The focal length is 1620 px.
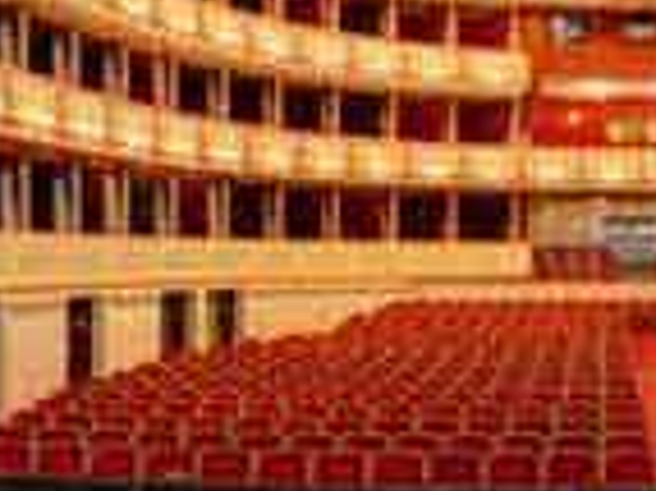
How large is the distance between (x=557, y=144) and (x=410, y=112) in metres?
3.07

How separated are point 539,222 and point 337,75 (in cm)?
589

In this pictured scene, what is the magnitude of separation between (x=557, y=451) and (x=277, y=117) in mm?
19176

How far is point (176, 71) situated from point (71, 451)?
16.3 meters

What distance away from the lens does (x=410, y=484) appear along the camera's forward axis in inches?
473

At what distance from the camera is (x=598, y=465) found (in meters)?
11.9

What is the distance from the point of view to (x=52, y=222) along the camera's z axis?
2532 centimetres

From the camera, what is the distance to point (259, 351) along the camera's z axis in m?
22.5

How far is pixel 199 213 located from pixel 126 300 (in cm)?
456

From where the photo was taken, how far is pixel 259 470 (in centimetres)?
1266

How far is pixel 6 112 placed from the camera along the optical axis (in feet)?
71.4

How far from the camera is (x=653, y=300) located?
30.1 metres

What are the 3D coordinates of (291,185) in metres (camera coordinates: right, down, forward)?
(-0.62, -1.13, 31.20)

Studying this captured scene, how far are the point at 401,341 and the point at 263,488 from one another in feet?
37.9

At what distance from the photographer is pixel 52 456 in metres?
13.3

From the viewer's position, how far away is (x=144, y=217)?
28122 mm

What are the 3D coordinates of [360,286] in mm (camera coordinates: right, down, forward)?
(648, 755, 30703)

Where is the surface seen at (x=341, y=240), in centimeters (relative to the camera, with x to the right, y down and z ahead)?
(32, -10, 3162)
